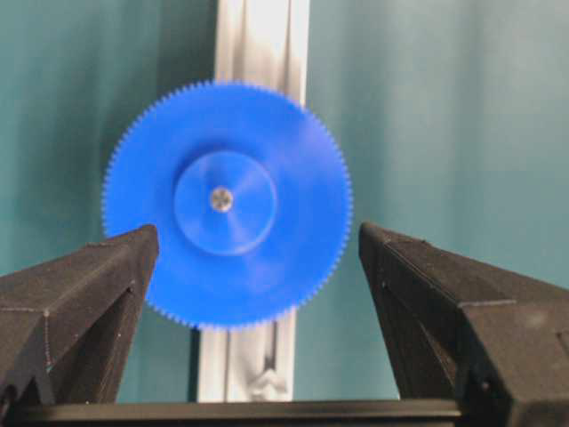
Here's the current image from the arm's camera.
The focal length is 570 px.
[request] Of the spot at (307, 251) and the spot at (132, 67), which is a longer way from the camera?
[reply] spot at (132, 67)
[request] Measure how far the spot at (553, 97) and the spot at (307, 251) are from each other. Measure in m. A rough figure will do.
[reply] 0.22
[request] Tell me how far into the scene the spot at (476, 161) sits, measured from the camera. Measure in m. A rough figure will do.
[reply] 0.40
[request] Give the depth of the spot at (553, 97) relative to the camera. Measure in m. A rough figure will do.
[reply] 0.40
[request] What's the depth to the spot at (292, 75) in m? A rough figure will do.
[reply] 0.38
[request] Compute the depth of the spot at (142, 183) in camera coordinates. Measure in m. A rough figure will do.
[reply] 0.35
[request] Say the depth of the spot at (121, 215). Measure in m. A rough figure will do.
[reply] 0.34
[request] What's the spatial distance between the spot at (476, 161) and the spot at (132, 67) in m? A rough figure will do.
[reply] 0.25
